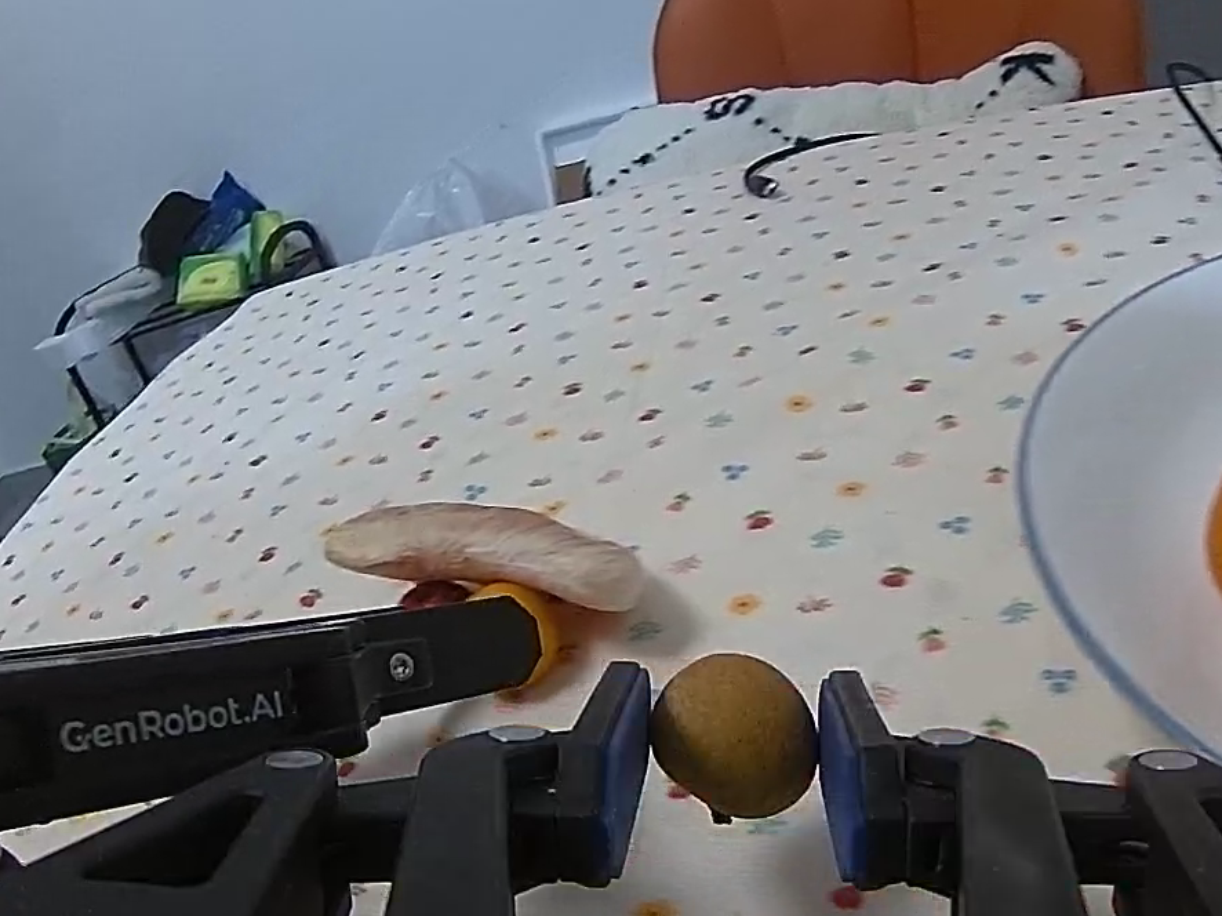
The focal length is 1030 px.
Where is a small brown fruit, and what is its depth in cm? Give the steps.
Position in the image: (733, 734)
Opposite edges: (684, 789), (791, 682)
Apparent size = sqrt((791 - 684)**2 + (789 - 682)**2) = 151 px
Real size ~ 2.0 cm
Distance = focal length * real size / apparent size = 1030 * 2.0 / 151 = 13.6 cm
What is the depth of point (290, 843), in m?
0.072
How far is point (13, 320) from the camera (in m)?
2.066
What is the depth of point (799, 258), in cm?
42.3
